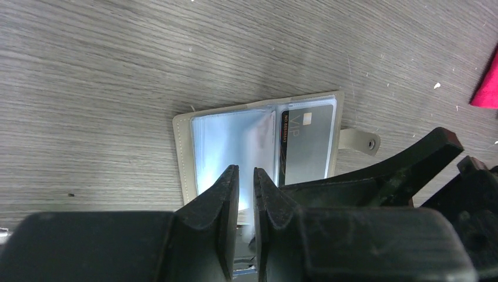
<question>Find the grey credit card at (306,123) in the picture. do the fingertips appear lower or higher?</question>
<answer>lower</answer>
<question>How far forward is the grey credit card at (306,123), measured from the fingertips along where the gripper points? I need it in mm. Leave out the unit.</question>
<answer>79</answer>
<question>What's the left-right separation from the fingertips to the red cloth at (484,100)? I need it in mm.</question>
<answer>305 right</answer>
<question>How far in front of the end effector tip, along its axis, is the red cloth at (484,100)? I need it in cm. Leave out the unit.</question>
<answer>16.6</answer>
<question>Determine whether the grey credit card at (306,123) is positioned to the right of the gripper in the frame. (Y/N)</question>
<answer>Y</answer>
